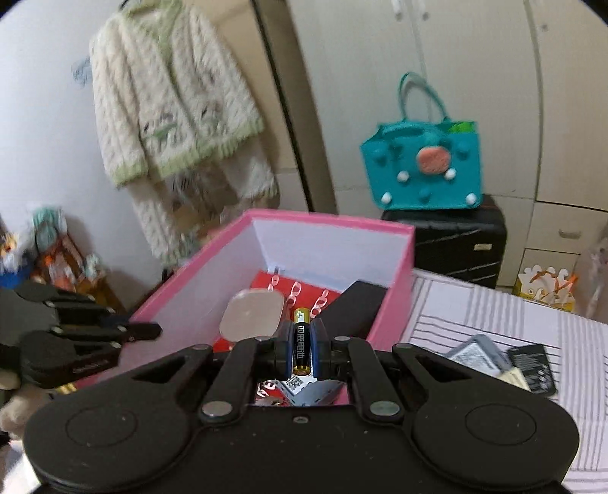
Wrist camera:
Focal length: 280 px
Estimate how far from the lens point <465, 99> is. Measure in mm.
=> 586 millimetres
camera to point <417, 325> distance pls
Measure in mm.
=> 288 millimetres
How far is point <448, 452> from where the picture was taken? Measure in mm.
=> 39 millimetres
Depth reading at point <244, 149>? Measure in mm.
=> 1043 millimetres
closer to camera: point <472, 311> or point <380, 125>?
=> point <472, 311>
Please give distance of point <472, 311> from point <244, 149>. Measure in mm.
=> 1008 millimetres
